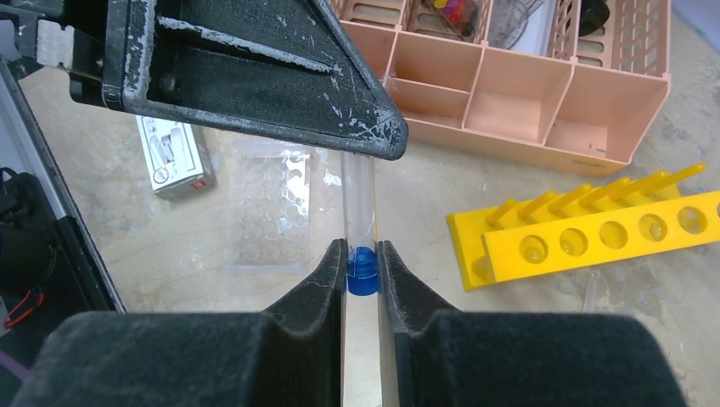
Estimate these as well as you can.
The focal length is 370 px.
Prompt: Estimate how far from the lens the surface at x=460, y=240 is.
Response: 360 mm

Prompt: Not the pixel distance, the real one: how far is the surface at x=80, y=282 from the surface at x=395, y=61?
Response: 388 mm

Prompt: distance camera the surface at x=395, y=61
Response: 369 mm

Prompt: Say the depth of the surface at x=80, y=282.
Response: 368 mm

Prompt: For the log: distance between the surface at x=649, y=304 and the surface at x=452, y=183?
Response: 223 mm

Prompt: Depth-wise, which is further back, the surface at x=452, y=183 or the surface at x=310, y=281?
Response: the surface at x=452, y=183

